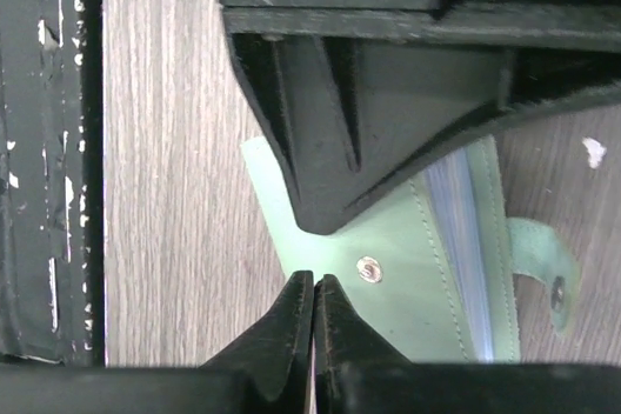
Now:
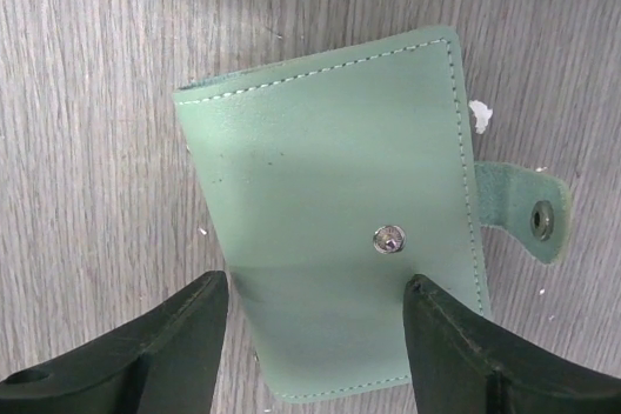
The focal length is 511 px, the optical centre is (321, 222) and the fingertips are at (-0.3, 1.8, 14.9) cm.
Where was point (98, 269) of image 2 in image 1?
[253, 262]
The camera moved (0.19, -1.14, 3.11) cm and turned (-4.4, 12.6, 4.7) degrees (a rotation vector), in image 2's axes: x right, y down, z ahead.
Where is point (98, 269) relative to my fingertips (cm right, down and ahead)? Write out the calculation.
In image 1: (253, 262)
Lens distortion: small
With the camera's turn undone = (253, 262) rotated by (4.4, -12.6, -4.7) degrees = (136, 234)
Disparity in x = 136 - 98 = 38 px
Pixels from centre = 136 - 321 = -185 px
Depth = (focal length × move right - pixels from centre × move ahead) / disparity = (511 × 0.19 - (-185) × 3.11) / 38 = (97.09 - (-575.35)) / 38 = 672.44 / 38 = 17.7 cm
Right of the camera = (x - centre x) × depth / focal length = (98 - 321) × 17.7 / 511 = -7.7 cm
Down from the camera = (y - centre y) × depth / focal length = (269 - 222) × 17.7 / 511 = 1.6 cm
From the fingertips = (right, down, depth) - fingertips = (-7.7, 1.6, 17.7) - (-0.3, 1.8, 14.9) = (-7.4, -0.2, 2.8) cm
Between the fingers? no
